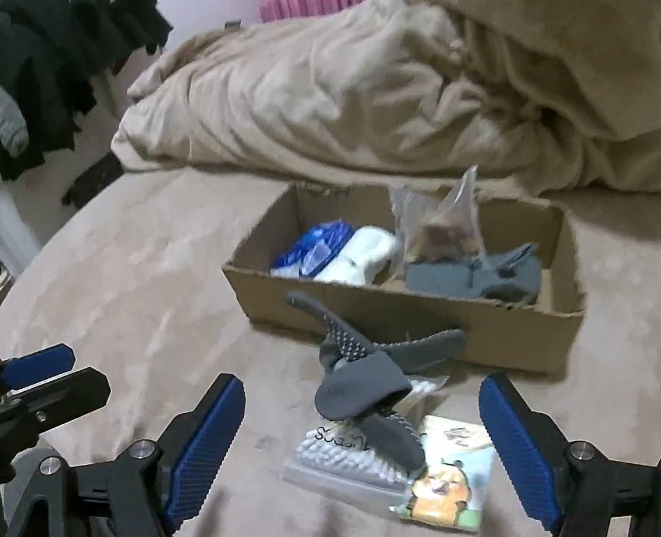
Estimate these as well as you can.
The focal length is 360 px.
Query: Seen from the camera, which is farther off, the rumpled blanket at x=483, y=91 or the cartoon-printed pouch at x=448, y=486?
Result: the rumpled blanket
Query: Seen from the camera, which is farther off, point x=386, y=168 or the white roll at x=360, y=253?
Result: point x=386, y=168
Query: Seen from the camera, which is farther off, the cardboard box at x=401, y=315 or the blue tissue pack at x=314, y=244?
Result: the blue tissue pack
